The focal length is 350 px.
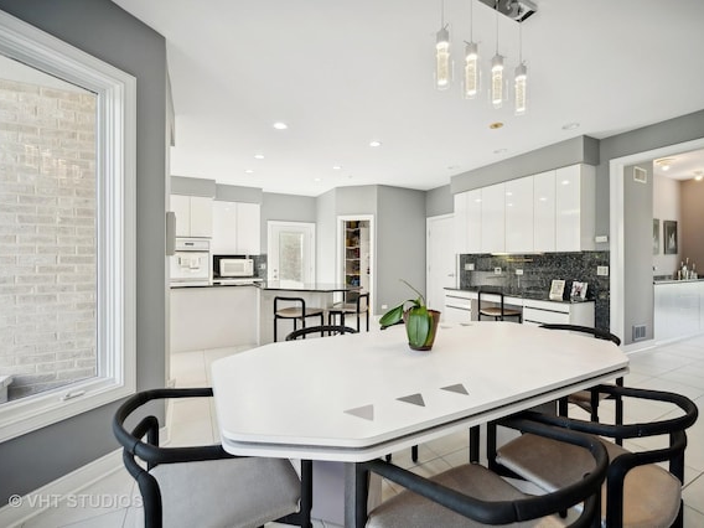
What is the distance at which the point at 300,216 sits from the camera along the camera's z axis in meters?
8.12

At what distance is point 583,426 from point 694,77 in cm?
341

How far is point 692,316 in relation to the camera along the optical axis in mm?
5113

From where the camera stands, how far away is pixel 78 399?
1.95 metres

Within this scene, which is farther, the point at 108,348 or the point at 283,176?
the point at 283,176

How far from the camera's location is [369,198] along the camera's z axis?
6.89 meters

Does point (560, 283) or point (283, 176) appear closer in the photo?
point (560, 283)

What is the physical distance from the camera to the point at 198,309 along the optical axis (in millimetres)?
4709

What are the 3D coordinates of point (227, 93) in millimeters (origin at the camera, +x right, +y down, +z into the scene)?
(-1129, -1554, 3191)

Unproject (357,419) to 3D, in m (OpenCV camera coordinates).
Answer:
(0.02, 0.46, 1.01)

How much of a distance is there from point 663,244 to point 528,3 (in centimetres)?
626

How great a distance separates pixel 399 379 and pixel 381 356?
1.07 feet

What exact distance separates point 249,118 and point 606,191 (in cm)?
431

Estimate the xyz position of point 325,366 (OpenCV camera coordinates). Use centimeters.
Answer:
(-11, 45, 152)

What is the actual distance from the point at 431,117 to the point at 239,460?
3.48m

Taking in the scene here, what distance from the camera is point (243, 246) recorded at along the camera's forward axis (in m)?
7.29

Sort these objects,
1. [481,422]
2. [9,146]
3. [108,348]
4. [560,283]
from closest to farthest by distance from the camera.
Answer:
[481,422] < [9,146] < [108,348] < [560,283]

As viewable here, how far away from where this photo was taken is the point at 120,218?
2.15 meters

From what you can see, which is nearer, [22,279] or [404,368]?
[404,368]

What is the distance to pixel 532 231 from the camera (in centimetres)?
467

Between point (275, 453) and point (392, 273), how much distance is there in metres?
6.17

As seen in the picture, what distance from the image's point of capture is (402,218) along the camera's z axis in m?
7.15

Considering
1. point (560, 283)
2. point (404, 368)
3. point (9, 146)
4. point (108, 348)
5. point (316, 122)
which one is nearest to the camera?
point (404, 368)
